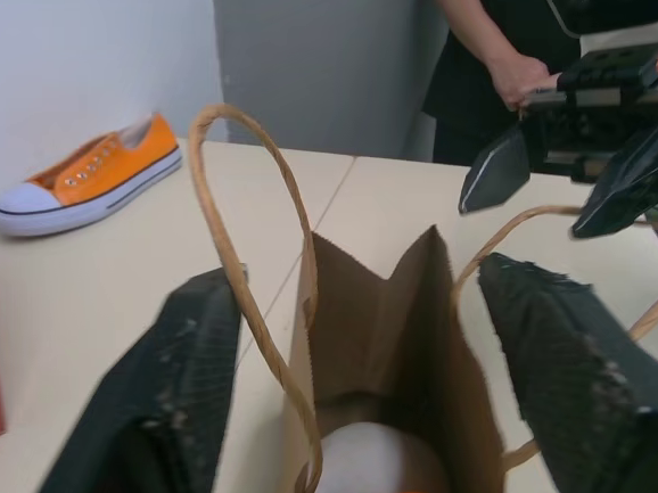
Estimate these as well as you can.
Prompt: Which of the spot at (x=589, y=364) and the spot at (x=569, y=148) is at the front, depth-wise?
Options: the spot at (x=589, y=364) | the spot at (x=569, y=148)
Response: the spot at (x=589, y=364)

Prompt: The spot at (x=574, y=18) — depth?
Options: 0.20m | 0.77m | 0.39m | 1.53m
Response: 0.20m

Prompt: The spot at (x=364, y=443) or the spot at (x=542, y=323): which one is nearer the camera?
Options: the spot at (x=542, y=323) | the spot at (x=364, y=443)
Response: the spot at (x=542, y=323)

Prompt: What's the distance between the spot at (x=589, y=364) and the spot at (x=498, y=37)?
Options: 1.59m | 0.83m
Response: 0.83m

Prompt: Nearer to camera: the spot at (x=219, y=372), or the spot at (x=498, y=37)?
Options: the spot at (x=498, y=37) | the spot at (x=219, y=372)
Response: the spot at (x=219, y=372)

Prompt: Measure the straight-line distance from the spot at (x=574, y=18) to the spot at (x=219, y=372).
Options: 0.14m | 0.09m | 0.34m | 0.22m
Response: 0.22m

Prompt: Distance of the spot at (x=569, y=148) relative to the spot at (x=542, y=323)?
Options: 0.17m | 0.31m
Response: 0.17m

